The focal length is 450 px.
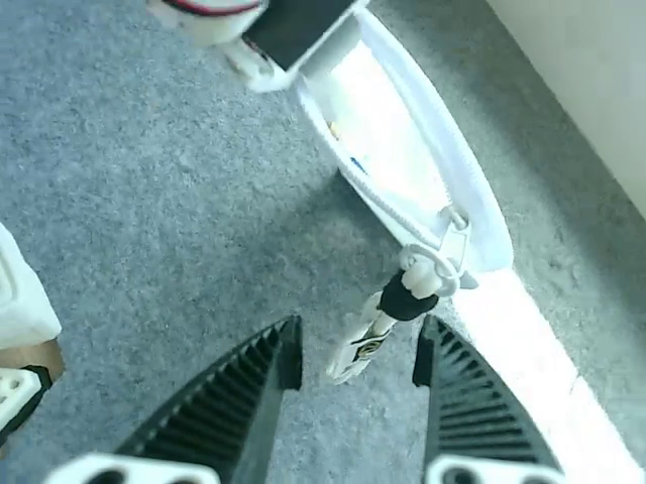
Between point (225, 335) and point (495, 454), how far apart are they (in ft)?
0.771

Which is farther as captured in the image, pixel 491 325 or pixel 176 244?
pixel 491 325

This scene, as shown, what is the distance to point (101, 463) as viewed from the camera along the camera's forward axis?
0.238 ft

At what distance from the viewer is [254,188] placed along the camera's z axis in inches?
13.37

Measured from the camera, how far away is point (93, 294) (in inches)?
10.97

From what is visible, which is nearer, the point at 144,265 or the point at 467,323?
the point at 144,265

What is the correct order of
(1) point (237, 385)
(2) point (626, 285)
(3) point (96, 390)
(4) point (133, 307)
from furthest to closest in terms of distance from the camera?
(2) point (626, 285) → (4) point (133, 307) → (3) point (96, 390) → (1) point (237, 385)

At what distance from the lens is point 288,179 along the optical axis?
13.77 inches

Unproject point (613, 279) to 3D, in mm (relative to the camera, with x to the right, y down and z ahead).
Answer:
(245, 33, 401)

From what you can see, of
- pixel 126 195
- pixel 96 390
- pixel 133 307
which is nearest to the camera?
pixel 96 390

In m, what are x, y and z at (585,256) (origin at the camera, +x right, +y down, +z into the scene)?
(0.222, 0.012, 0.403)

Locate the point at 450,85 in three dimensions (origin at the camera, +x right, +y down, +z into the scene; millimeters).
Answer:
(114, -154, 445)

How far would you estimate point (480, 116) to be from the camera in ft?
1.439

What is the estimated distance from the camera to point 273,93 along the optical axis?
378 millimetres

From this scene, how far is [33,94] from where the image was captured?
320 mm

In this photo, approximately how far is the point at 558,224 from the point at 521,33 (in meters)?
0.228

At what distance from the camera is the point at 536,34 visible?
0.482m

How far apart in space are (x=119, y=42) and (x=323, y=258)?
23.3 centimetres

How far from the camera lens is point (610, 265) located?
0.406 m

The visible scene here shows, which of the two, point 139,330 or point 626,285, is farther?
point 626,285

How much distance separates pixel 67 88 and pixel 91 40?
0.161 ft

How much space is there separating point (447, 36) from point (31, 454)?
48.7 centimetres
